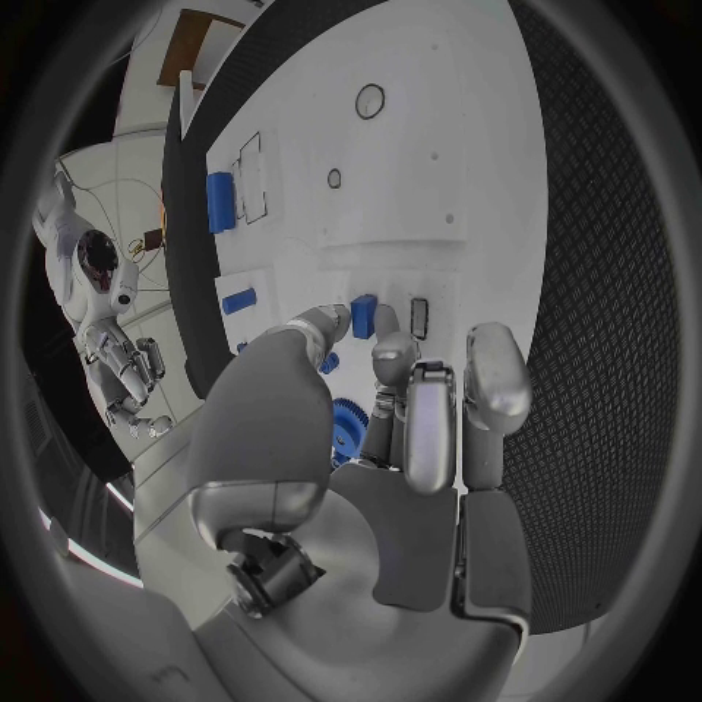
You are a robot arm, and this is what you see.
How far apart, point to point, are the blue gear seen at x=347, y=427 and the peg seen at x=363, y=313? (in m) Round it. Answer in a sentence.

Measured point to point, the blue gear seen at x=347, y=427 and the peg seen at x=363, y=313 are 0.10m apart.

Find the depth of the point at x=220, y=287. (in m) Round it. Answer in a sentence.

The range from the camera to the point at x=220, y=287 is 0.26m.

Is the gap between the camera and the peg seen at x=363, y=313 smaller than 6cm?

No

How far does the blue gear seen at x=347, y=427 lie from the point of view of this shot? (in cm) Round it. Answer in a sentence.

The distance from the camera to the blue gear seen at x=347, y=427 is 19cm.

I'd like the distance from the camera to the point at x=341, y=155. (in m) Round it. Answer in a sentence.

The estimated depth of the point at x=341, y=155 from the camera is 0.11m.

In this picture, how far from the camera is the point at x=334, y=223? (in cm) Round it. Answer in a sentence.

Relative to the camera, the point at x=334, y=223 sits at a depth of 14cm.

